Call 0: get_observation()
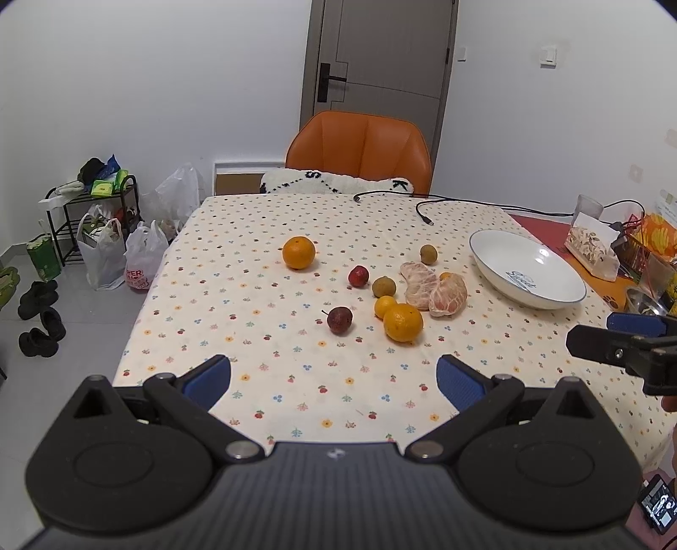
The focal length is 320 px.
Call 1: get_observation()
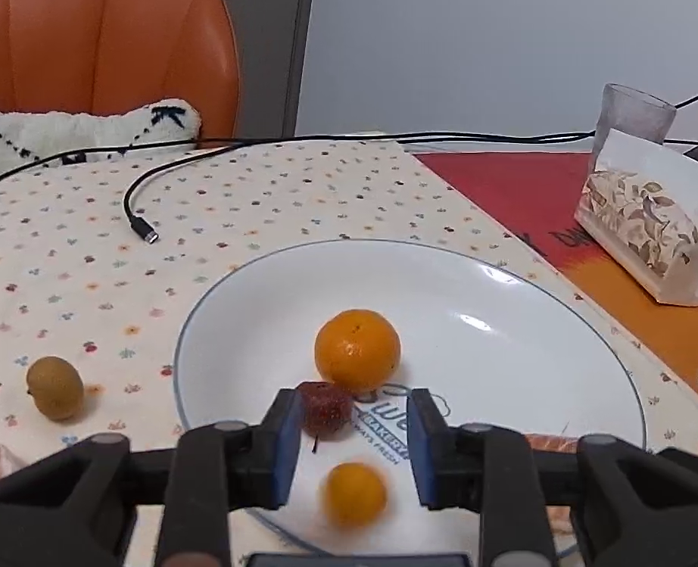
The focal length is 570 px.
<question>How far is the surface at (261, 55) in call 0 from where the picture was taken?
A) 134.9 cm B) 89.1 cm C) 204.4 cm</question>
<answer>A)</answer>
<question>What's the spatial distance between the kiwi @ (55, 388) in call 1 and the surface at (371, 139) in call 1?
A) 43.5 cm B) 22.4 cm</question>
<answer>A)</answer>
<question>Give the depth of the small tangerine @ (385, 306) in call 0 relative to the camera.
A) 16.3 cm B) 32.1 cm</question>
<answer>B)</answer>
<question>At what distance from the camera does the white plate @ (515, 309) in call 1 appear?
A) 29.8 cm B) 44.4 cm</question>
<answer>A)</answer>
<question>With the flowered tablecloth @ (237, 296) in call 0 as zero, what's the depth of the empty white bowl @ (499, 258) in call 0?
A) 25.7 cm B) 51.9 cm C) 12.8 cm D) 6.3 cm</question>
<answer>C)</answer>
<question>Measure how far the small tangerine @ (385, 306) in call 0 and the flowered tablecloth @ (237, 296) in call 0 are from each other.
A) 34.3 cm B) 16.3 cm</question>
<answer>B)</answer>
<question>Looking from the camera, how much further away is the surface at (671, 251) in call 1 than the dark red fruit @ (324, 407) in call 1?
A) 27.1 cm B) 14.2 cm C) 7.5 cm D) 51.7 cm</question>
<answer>B)</answer>
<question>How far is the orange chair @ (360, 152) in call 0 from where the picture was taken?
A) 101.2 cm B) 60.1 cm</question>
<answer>A)</answer>
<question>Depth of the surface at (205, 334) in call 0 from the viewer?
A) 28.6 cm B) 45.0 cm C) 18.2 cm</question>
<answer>A)</answer>
